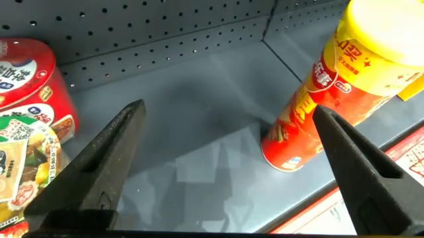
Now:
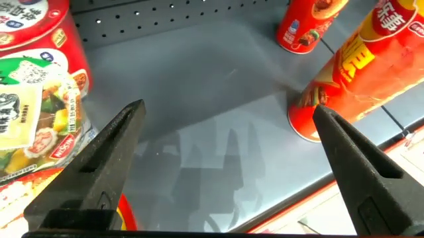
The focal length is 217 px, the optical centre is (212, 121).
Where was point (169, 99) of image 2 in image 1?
[150, 136]
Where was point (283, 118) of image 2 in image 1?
[257, 150]
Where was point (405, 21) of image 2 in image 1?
[332, 79]
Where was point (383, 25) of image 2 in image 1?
[318, 80]
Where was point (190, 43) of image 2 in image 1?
[170, 82]
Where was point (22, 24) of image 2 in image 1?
[12, 85]
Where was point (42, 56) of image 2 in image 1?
[30, 110]
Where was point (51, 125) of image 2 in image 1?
[33, 179]
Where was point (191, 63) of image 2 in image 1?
[171, 101]
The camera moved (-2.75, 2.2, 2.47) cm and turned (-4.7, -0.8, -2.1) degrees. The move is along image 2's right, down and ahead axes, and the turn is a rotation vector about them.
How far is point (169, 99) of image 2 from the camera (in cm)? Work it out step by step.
In image 1: (150, 136)
Lens distortion: small
With the camera's turn undone = (150, 136) rotated by (4.7, 0.8, 2.1) degrees = (153, 116)
Shift in y = 116 - 99 = 17 px
Pixels from centre = 116 - 121 = -5 px
Depth = (focal length · move down - pixels from centre · move ahead) / shift = (217 · 2.2 - (-5) · 2.47) / 17 = (477.4 - (-12.35)) / 17 = 489.75 / 17 = 28.8 cm
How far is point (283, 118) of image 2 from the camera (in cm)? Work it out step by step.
In image 1: (257, 150)
Lens distortion: small
With the camera's turn undone = (257, 150) rotated by (4.7, 0.8, 2.1) degrees = (259, 134)
Shift in x = 259 - 283 = -24 px
Pixels from centre = 259 - 212 = 47 px
Depth = (focal length · move right - pixels from centre · move ahead) / shift = (217 · (-2.75) - 47 · 2.47) / (-24) = (-596.75 - 116.09) / (-24) = -712.84 / (-24) = 29.7 cm
